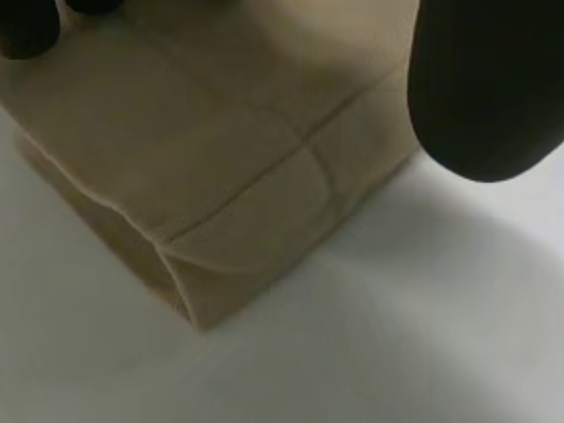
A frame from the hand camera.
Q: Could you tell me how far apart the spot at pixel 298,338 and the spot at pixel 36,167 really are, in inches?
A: Just about 2.9 in.
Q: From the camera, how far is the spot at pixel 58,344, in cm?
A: Estimated at 14.6 cm.
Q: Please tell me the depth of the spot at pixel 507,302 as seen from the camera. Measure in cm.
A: That's 14.4 cm.
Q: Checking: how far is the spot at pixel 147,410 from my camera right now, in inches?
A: I'd estimate 5.4 in.
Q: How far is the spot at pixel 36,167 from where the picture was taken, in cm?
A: It's roughly 17.3 cm from the lens.
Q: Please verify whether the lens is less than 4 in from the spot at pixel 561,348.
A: No.
